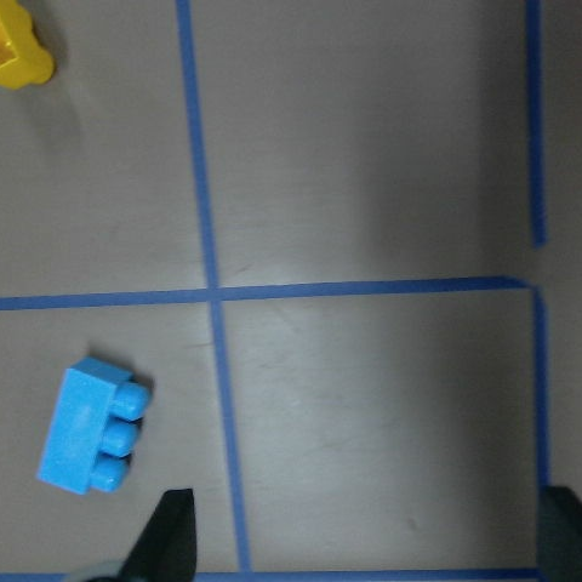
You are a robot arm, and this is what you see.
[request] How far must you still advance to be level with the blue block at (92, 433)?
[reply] The gripper's remaining advance to be level with the blue block at (92, 433) is 0.251 m.
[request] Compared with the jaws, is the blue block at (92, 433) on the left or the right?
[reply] The blue block at (92, 433) is positioned to the gripper's left.
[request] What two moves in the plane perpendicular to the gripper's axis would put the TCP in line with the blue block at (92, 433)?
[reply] The sideways and vertical offset from the gripper's axis to the blue block at (92, 433) is 0.188 m left and 0.076 m down.
